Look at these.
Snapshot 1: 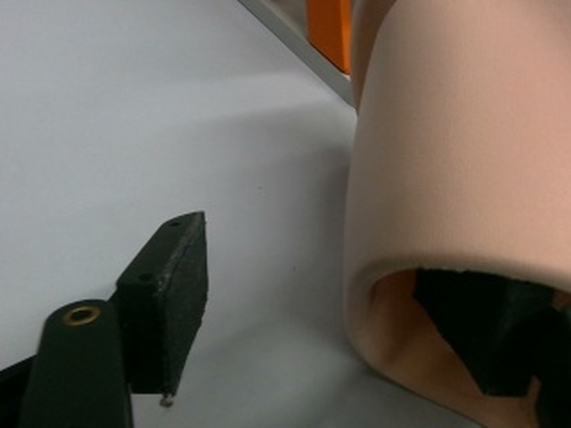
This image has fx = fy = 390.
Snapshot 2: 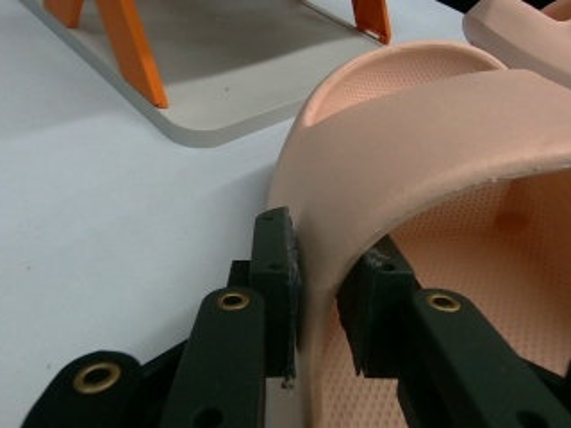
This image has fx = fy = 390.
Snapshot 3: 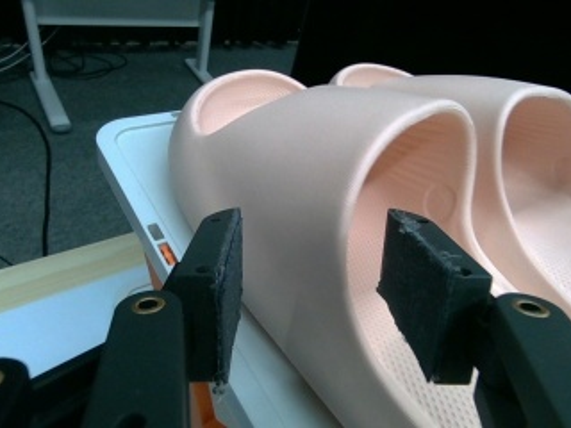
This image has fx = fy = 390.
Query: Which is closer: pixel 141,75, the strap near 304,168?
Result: The strap near 304,168.
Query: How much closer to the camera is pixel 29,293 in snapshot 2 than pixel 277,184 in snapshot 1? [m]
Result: 0.032 meters.
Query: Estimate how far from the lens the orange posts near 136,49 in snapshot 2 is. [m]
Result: 0.200 meters.
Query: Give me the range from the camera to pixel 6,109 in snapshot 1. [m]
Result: 0.154 meters.
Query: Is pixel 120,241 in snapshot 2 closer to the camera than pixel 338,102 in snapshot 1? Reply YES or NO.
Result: YES.
